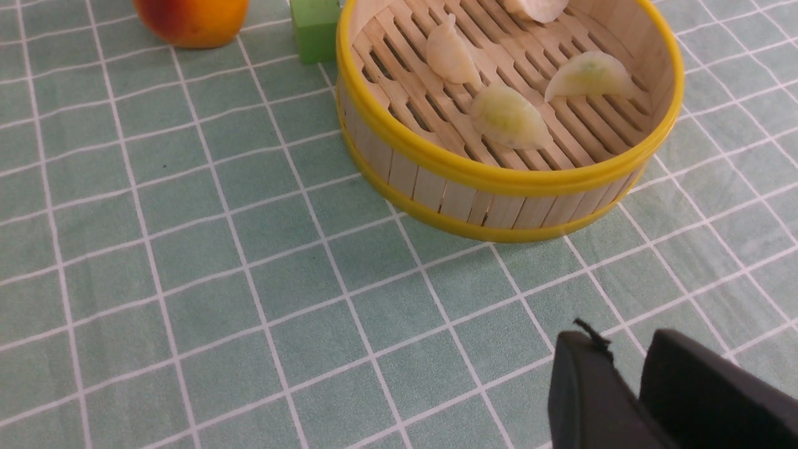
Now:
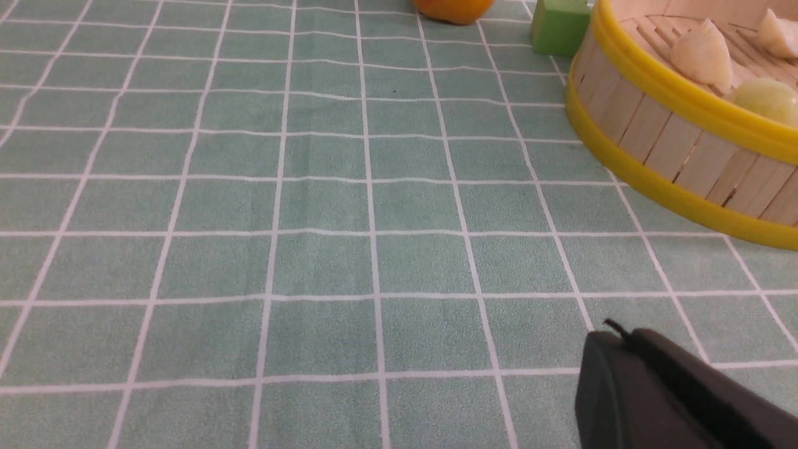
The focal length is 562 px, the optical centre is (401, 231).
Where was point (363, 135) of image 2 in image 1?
[142, 237]
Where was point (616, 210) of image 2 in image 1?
[397, 248]
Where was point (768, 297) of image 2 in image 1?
[526, 298]
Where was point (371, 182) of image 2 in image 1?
[163, 296]
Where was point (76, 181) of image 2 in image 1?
out of view
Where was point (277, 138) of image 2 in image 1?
[54, 274]
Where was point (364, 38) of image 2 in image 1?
[118, 100]
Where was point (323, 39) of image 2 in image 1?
[73, 115]
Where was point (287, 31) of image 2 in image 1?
[29, 116]
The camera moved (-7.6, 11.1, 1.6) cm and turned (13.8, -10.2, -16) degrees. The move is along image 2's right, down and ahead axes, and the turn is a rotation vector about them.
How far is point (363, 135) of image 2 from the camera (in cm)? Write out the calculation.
Match in image 1: (142, 237)
Lens distortion: small
Without the rotation = (142, 237) rotated by (-13.8, 10.2, 16) degrees = (241, 313)
Parallax in y = 313 - 135 = 178 px
Pixels from centre = 313 - 231 = 82 px
Depth = (focal length * move down - pixels from centre * move ahead) / parallax = (562 * 11.1 - 82 * 1.6) / 178 = (6238.2 - 131.2) / 178 = 6107 / 178 = 34.3 cm
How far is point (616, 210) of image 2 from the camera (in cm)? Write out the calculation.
Match in image 1: (397, 248)
Lens distortion: small
Without the rotation = (397, 248) rotated by (-13.8, 10.2, 16) degrees = (474, 400)
Parallax in y = 400 - 210 = 190 px
Pixels from centre = 400 - 231 = 169 px
Depth = (focal length * move down - pixels from centre * move ahead) / parallax = (562 * 11.1 - 169 * 1.6) / 190 = (6238.2 - 270.4) / 190 = 5967.8 / 190 = 31.4 cm
